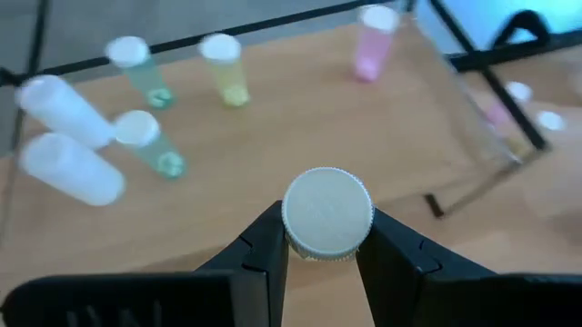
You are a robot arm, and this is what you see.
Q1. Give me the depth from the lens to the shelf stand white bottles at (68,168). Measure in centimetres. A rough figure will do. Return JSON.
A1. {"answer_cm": 19}

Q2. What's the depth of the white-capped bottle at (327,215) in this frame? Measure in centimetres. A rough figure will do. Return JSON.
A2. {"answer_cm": 9}

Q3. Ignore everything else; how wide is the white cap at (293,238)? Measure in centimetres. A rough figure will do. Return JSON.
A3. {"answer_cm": 3}

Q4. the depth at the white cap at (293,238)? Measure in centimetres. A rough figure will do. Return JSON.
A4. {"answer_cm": 9}

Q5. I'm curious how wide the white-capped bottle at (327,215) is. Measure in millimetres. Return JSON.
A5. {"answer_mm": 27}

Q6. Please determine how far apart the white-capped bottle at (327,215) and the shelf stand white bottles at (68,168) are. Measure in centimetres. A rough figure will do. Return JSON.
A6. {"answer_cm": 18}

